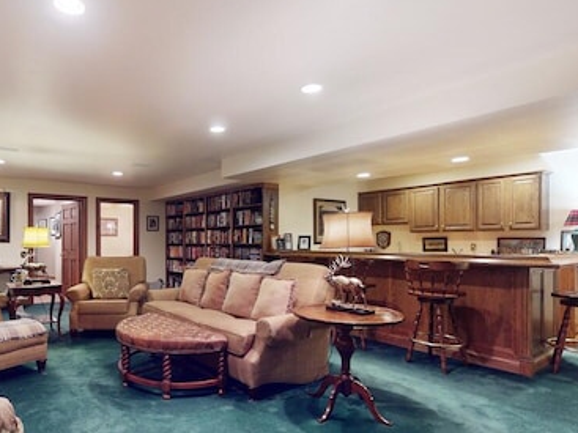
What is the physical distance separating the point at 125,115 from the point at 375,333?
11.7ft

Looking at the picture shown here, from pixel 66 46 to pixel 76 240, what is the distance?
563 centimetres

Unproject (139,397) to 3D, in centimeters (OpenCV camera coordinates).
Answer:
(-108, 131, 261)

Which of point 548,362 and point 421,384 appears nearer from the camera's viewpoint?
point 421,384

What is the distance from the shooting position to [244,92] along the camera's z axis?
3.03 m

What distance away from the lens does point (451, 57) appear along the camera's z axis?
272cm

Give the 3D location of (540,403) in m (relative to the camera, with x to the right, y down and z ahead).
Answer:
(1.71, 1.33, 3.10)

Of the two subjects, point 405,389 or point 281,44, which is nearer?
point 281,44

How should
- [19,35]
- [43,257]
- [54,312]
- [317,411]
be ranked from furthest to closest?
[43,257], [54,312], [317,411], [19,35]

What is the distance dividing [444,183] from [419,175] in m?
0.41

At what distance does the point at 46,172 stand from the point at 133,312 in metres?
3.03

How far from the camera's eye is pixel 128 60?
2.36 metres

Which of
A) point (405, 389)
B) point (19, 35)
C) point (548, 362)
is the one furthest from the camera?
point (548, 362)

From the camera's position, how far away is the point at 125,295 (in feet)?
14.8

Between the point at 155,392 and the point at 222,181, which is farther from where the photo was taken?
the point at 222,181

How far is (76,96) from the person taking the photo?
2839 mm

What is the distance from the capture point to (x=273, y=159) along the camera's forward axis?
472 centimetres

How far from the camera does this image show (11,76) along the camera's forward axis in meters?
2.41

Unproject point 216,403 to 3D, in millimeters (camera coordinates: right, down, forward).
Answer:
(-515, 1308, 2626)

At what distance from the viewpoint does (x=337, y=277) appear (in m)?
2.79

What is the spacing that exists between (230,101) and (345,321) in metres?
1.92

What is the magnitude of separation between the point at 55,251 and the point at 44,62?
21.8 ft

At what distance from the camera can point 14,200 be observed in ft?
19.6
